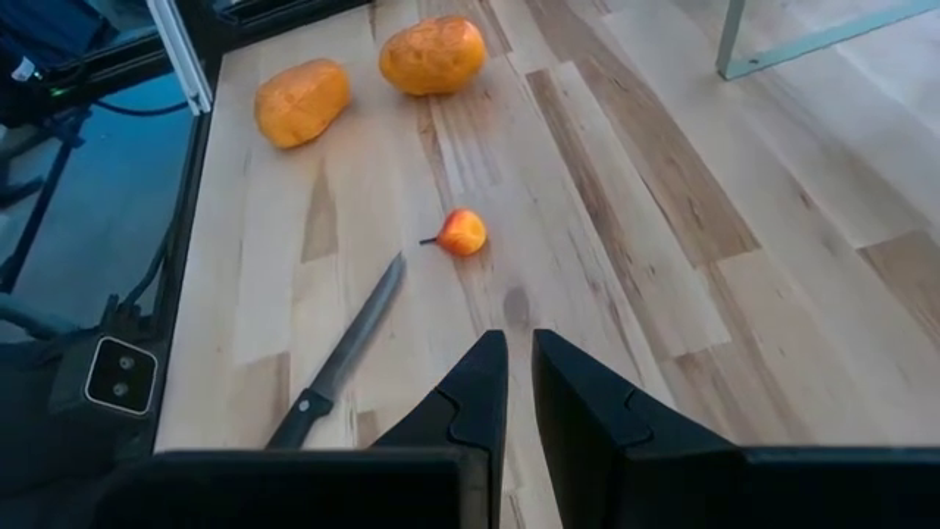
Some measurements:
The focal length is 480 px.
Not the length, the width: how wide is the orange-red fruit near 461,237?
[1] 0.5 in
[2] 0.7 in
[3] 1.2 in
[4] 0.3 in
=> [3]
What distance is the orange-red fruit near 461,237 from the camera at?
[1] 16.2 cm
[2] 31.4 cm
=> [2]
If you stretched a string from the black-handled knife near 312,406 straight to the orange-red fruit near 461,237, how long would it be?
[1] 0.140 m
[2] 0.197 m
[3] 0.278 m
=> [1]
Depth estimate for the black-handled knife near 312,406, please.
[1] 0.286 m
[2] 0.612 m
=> [1]
